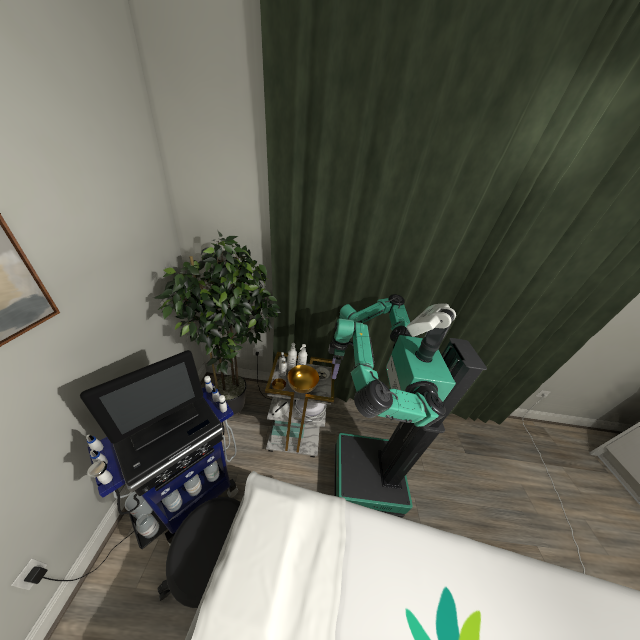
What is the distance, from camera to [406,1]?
0.842m

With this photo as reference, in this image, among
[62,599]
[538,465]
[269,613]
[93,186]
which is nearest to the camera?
[269,613]

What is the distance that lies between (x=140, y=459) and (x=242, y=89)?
1610mm

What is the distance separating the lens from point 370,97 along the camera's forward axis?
3.200 ft

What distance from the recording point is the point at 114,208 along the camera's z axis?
1034 millimetres

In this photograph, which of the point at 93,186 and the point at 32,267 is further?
the point at 93,186

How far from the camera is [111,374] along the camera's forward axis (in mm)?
1151

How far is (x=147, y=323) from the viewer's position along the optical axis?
1348 millimetres

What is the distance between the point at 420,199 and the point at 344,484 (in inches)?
65.12

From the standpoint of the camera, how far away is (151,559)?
1225 millimetres

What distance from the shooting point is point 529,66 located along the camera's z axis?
0.906 metres

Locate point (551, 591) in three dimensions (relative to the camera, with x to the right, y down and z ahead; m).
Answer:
(0.831, 0.975, 0.846)

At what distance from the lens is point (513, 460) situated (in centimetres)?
193.5

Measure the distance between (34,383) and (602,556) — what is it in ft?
10.322

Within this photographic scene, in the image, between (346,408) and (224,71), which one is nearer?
(224,71)

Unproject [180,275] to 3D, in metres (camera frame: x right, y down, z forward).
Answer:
(-0.680, -0.217, 1.149)

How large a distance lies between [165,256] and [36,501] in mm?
1199

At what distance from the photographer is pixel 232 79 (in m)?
1.067

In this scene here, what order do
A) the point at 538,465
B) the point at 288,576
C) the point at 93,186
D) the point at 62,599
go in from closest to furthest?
1. the point at 288,576
2. the point at 93,186
3. the point at 62,599
4. the point at 538,465

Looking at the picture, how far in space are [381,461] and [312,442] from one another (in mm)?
507

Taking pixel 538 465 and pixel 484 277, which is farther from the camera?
pixel 538 465

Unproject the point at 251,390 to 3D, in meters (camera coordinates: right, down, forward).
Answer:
(-0.620, 0.638, 2.134)

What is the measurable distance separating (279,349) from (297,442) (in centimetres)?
68.7
